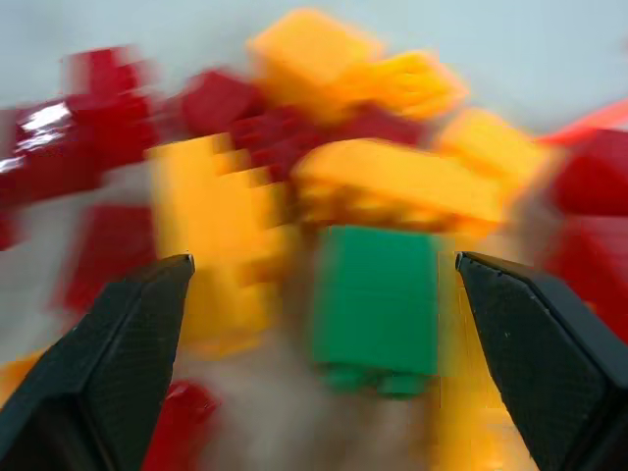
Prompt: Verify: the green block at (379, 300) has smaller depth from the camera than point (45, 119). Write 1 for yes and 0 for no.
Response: 1

